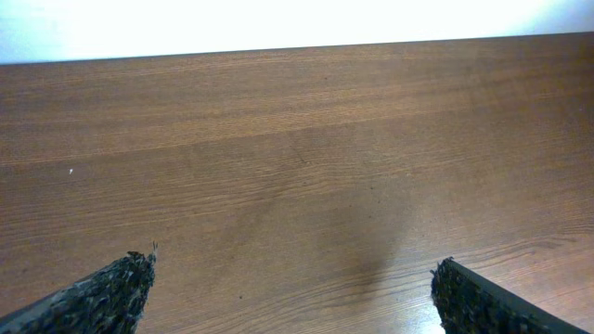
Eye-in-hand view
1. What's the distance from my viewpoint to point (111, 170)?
0.406 metres
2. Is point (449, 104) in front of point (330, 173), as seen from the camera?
nope
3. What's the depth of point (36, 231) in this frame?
0.369 metres
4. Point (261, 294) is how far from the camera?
0.403 metres
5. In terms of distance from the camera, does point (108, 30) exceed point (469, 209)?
nope
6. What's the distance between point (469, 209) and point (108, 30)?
0.607 metres
